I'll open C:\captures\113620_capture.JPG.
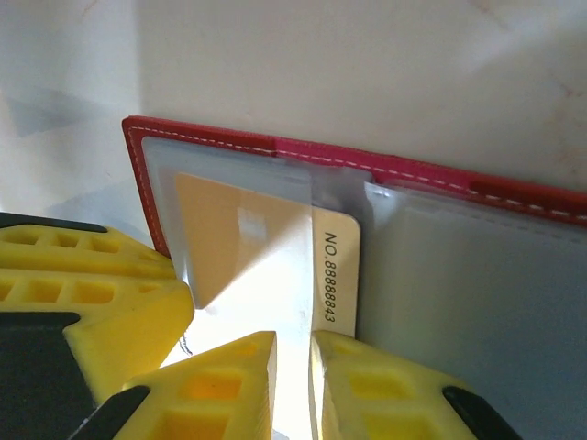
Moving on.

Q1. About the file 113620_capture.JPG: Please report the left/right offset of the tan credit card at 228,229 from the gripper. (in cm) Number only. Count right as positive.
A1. -1.9

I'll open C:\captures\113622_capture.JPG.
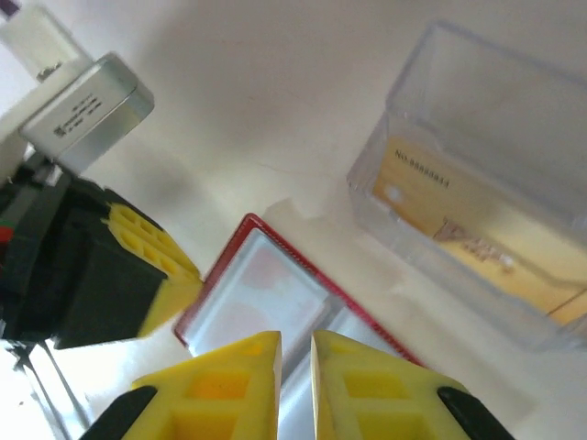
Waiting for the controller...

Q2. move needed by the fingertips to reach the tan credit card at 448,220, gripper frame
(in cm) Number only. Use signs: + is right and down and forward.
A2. (6.2, -0.7, 6.2)

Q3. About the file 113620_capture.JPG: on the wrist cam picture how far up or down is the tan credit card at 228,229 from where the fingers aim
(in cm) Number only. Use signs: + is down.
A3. -2.6

